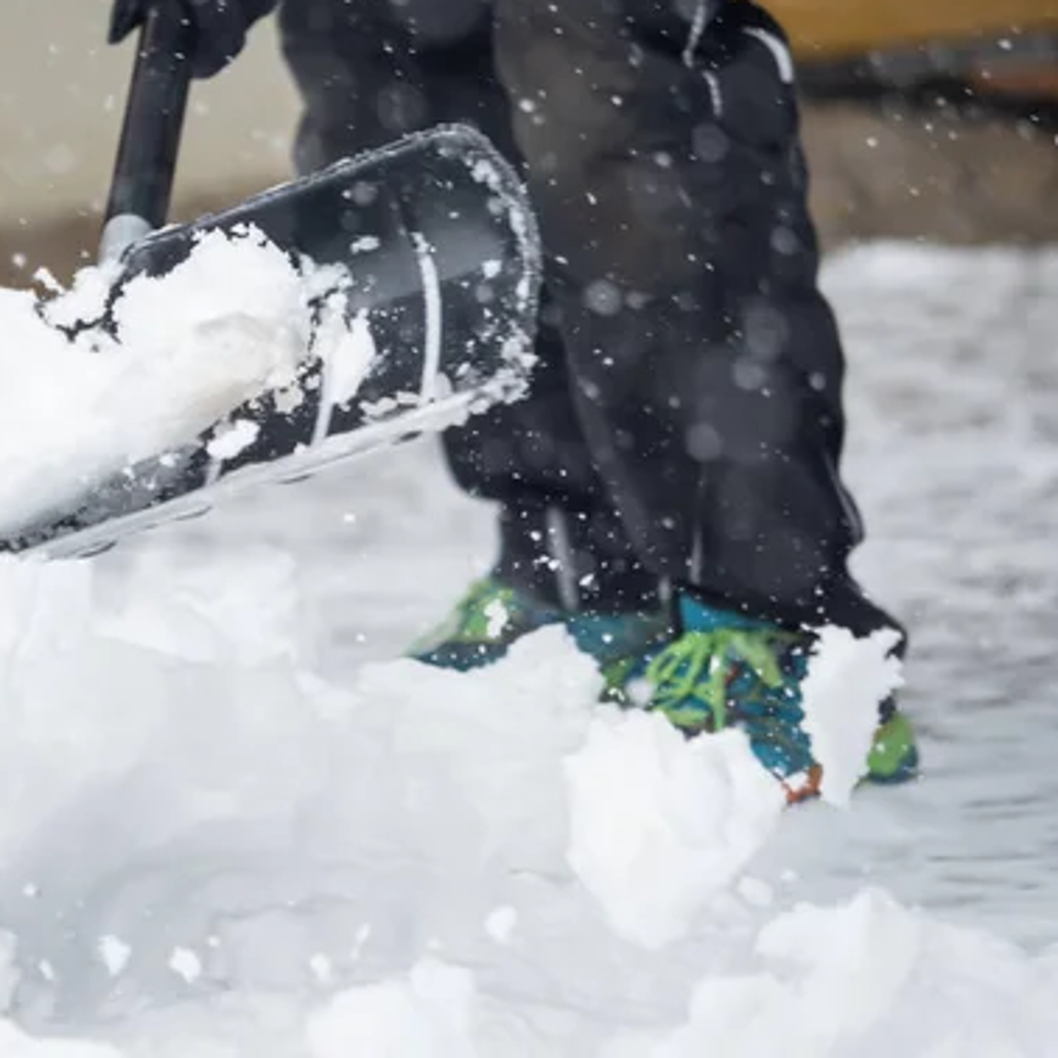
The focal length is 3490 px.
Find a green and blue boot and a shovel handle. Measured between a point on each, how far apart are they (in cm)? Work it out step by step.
Green and blue boot: pixel (757, 695), depth: about 202.5 cm
Shovel handle: pixel (149, 130), depth: about 201.1 cm
Gap across the image: about 48.0 cm
Depth gap = 202.5 - 201.1 = 1.4 cm
Distance = sqrt(gap across the image^2 + depth gap^2) = sqrt(48.0^2 + 1.4^2) = 48.0 cm
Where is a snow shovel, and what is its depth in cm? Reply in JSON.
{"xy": [340, 214], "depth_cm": 181.8}
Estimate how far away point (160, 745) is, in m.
1.838
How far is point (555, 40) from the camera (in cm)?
209.1
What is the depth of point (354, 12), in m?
2.304
